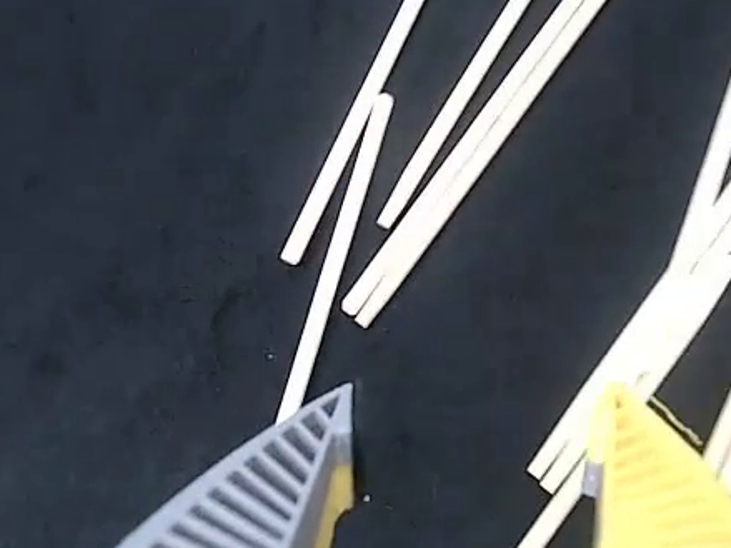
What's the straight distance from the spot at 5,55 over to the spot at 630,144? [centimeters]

Around 19.9 centimeters, point to point.

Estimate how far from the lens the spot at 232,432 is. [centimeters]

Roughly 22.2 centimeters.

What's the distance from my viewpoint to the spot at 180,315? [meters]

Maybe 0.229 meters.

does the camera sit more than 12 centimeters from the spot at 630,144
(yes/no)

Yes

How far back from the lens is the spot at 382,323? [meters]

That's 0.227 meters.

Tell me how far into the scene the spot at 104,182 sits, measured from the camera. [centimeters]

23.8 centimeters or so.

